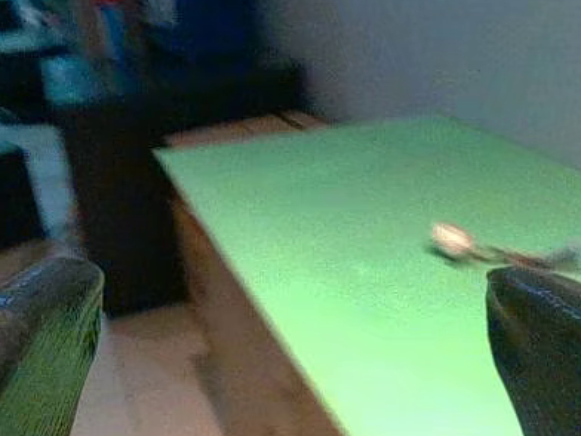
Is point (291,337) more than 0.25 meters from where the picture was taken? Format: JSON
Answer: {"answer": true}
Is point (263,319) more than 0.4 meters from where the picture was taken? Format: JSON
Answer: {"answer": true}
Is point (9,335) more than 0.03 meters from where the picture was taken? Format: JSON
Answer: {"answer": true}
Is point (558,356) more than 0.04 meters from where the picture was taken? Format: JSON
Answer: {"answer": true}
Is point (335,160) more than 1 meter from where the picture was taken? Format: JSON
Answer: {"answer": false}
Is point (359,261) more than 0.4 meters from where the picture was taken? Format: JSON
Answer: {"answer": true}
